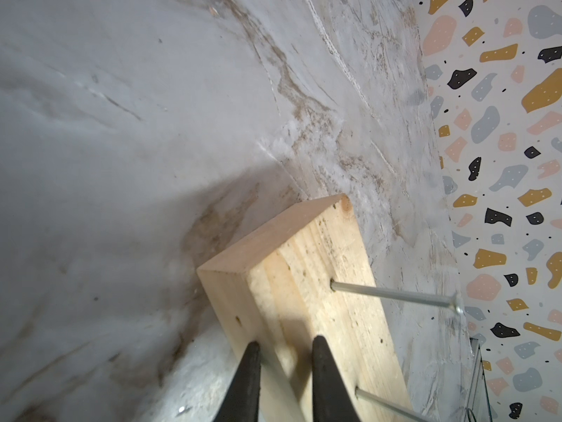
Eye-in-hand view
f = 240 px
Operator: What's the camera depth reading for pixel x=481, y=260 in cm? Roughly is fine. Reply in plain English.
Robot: The z-distance from the camera to pixel x=481, y=260 is 50cm.
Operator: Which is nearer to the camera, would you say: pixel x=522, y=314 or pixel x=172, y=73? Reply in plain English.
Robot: Depth-wise, of pixel x=522, y=314 and pixel x=172, y=73, the nearer is pixel x=172, y=73.
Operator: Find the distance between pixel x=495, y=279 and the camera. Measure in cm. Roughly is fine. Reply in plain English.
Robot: Along the camera's viewing axis, pixel x=495, y=279 is 49cm out.
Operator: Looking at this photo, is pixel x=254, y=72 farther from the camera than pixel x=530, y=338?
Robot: No.
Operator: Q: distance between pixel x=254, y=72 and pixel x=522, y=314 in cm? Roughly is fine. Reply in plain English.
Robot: Measured point to point, pixel x=254, y=72 and pixel x=522, y=314 are 66cm apart.
